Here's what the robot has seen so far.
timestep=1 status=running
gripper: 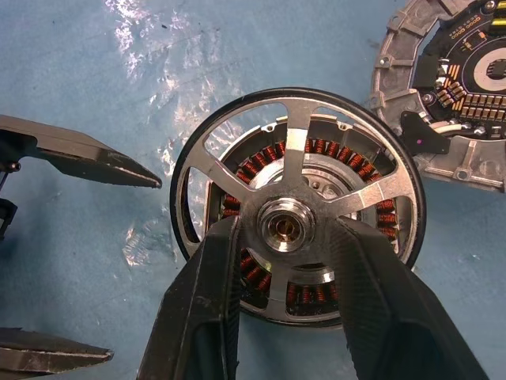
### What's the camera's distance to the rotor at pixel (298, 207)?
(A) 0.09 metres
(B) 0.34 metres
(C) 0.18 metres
A

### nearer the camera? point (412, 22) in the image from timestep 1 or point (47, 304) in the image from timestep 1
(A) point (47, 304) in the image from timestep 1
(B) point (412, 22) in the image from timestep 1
B

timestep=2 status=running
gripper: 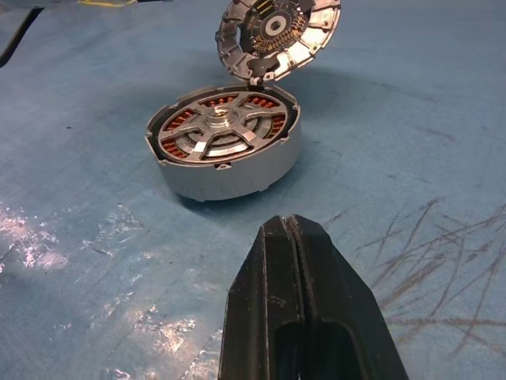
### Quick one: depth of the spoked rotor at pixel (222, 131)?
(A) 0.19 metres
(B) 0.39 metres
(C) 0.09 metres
A

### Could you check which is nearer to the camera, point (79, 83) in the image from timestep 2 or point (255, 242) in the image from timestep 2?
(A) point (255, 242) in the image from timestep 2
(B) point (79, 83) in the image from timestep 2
A

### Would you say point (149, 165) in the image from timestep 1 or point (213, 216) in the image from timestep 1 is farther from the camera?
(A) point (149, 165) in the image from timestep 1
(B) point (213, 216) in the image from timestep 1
A

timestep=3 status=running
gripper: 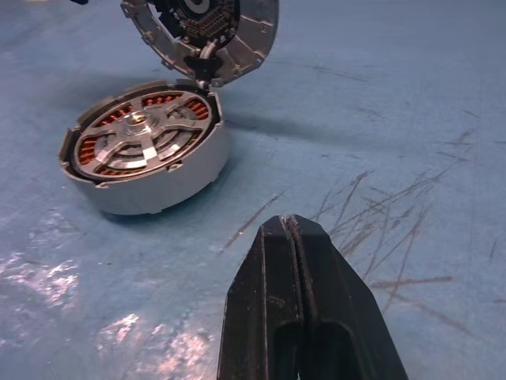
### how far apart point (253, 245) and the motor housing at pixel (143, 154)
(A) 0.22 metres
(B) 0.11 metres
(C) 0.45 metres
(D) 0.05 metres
B

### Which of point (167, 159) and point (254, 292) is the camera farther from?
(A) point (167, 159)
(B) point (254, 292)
A

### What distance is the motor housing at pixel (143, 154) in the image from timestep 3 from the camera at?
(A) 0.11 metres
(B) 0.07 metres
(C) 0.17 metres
C

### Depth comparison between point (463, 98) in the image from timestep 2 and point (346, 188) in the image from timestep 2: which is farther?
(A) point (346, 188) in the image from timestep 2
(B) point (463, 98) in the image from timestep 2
B

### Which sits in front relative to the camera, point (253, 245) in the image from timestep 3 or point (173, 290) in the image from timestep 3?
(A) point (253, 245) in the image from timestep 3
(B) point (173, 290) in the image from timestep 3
A

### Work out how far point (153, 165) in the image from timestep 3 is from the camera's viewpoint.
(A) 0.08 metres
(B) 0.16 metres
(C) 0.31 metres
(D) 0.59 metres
B

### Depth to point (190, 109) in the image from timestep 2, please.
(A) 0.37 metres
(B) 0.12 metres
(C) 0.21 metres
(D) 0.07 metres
C

